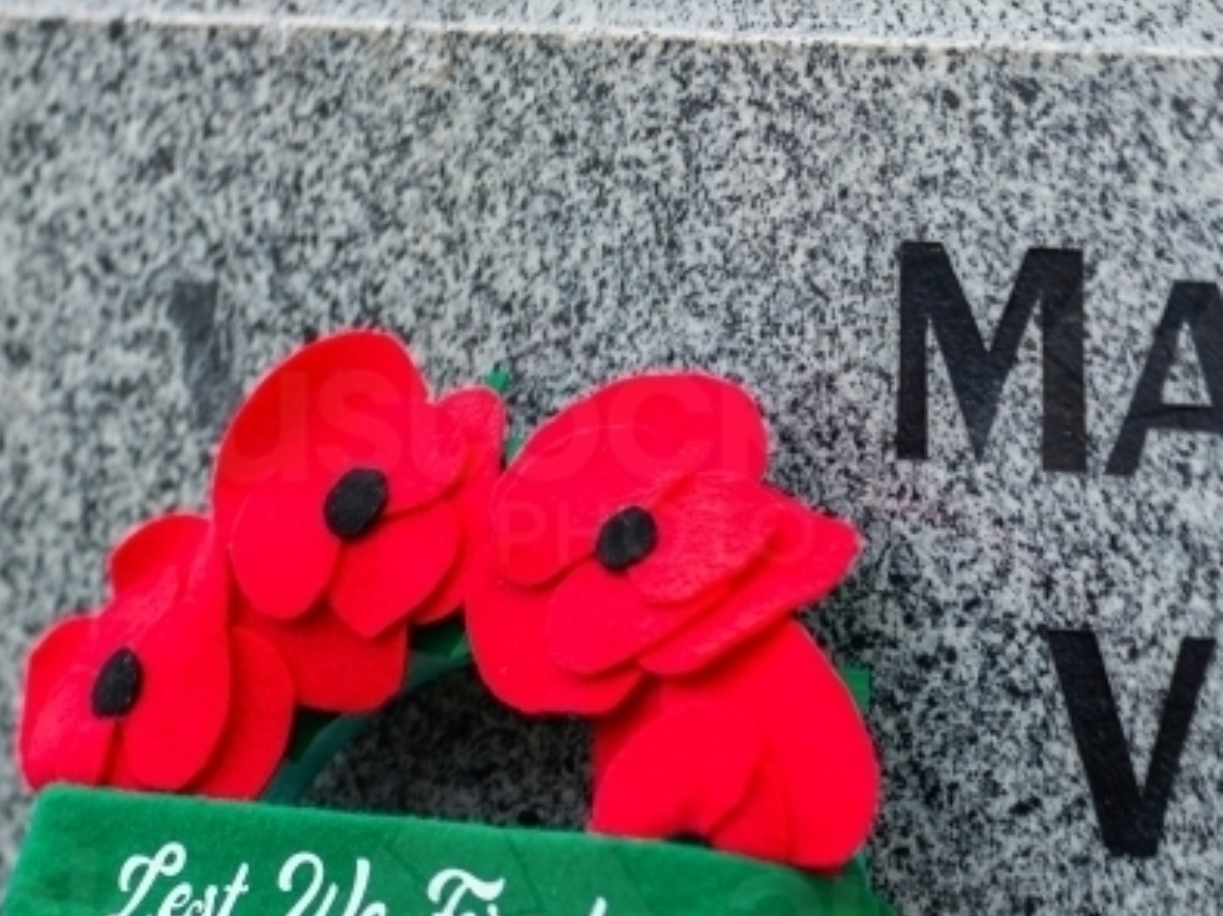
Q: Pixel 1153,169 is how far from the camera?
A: 1.56 m
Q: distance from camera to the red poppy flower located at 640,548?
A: 1.57 m
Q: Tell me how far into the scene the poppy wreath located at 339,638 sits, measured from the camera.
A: 1.62 m
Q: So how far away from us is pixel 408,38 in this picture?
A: 1.68 m
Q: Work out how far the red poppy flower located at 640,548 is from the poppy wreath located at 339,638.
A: 0.09 m
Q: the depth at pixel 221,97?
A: 1.73 m
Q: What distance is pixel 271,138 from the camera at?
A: 1.72 m
